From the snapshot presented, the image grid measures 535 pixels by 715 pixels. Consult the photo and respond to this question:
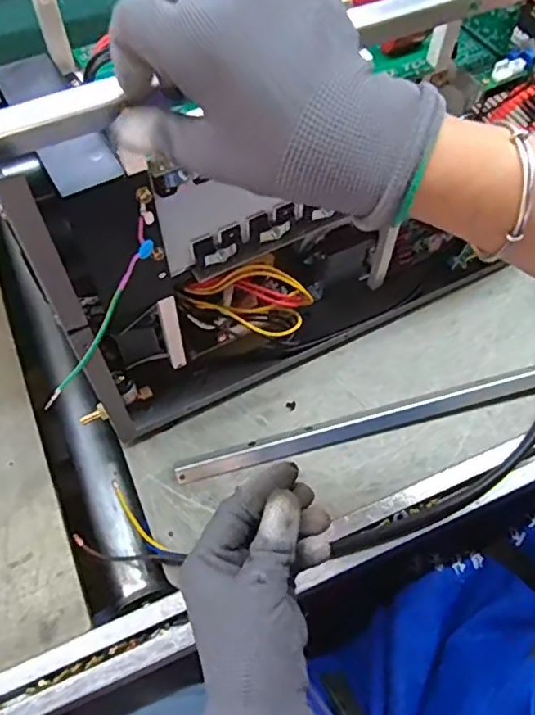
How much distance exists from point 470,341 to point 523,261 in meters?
0.287

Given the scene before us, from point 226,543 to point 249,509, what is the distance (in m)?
0.024

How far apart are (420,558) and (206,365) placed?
28.5 cm

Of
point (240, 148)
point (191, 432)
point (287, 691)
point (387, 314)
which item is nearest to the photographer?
point (240, 148)

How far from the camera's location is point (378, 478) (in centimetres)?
50.6

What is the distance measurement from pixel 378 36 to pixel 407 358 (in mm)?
291

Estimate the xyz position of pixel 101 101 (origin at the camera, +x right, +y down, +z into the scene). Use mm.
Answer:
(-81, -124, 281)

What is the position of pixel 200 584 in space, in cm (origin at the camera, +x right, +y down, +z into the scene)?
(-3.8, 12.9, 32.6)

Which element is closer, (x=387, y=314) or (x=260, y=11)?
(x=260, y=11)

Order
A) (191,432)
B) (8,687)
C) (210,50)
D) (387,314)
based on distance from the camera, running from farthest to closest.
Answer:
(387,314) > (191,432) > (8,687) > (210,50)

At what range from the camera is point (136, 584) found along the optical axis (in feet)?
1.546

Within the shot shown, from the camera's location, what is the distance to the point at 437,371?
1.824 feet

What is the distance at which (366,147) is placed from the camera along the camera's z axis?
0.767 ft

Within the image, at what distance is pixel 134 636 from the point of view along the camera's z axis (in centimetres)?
44.5

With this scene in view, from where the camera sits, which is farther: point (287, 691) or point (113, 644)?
point (113, 644)

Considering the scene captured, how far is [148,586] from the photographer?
0.474 metres

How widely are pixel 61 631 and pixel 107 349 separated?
23.1 cm

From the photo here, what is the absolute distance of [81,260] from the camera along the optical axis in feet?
1.163

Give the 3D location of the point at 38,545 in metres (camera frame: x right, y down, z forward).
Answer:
(-0.187, 0.153, 0.470)

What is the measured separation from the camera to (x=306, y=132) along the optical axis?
23.1 cm

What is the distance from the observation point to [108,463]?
1.715 ft

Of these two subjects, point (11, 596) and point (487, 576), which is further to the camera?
point (487, 576)

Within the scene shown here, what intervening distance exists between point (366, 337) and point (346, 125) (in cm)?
35.1
